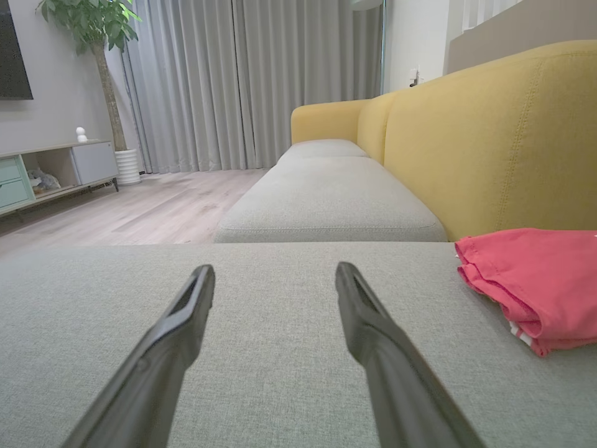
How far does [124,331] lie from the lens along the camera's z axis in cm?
28.5

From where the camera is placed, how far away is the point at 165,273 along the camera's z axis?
39.6 cm

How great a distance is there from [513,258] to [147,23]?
13.995 feet

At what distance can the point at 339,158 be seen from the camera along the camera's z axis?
148.5 cm

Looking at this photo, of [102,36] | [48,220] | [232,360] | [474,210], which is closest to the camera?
[232,360]

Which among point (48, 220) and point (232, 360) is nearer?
point (232, 360)

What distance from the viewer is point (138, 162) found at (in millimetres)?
3866

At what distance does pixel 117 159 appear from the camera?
9.966 ft

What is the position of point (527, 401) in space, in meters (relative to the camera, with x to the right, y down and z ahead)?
(0.160, 0.124, 0.213)

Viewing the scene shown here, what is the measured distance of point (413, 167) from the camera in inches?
43.42

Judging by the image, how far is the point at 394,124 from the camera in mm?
1421

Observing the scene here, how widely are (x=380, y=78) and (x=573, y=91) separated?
324.7 cm

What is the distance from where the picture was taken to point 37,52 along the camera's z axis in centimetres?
238.4

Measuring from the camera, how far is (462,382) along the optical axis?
22.7cm

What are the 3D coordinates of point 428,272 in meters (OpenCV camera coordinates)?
(0.158, 0.059, 0.383)

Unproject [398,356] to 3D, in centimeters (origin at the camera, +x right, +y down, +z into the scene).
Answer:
(2.3, 3.1, 7.1)

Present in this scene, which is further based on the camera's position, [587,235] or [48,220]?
[48,220]

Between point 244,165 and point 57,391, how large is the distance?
372.2cm

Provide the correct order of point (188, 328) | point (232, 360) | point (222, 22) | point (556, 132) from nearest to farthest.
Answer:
point (188, 328)
point (232, 360)
point (556, 132)
point (222, 22)

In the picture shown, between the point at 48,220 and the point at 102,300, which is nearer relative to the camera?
the point at 102,300

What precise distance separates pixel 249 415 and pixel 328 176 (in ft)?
3.124

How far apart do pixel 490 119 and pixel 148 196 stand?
2.582 meters

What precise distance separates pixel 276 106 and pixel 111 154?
6.025ft
